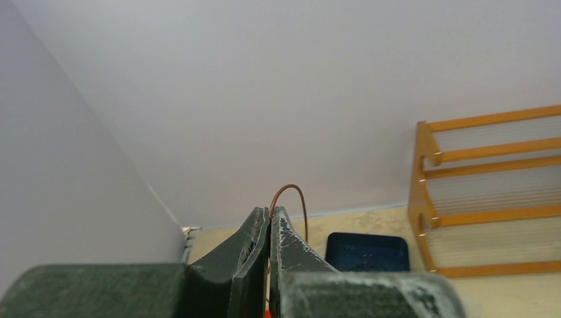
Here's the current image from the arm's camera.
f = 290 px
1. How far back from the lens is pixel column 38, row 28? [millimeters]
517 mm.
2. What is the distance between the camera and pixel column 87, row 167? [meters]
It's roughly 0.586 m from the lens.
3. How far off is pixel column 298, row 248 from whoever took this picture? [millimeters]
Roughly 88 mm.
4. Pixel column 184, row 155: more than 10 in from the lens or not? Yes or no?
Yes
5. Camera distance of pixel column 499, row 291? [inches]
It's 23.0 in away.
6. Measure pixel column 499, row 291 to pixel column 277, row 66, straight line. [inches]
It comes to 25.2 in.
